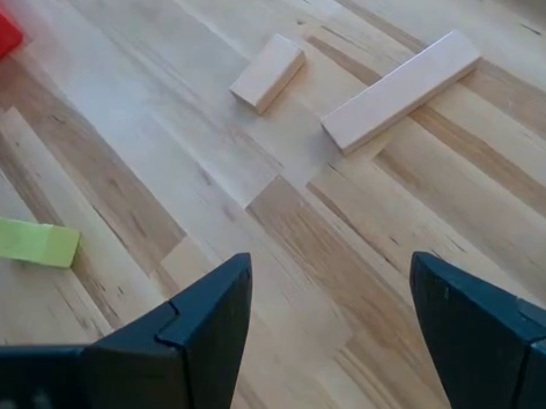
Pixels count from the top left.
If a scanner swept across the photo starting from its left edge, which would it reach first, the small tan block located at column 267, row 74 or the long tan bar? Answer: The small tan block.
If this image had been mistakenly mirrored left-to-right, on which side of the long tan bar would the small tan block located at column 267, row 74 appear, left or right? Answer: Right.
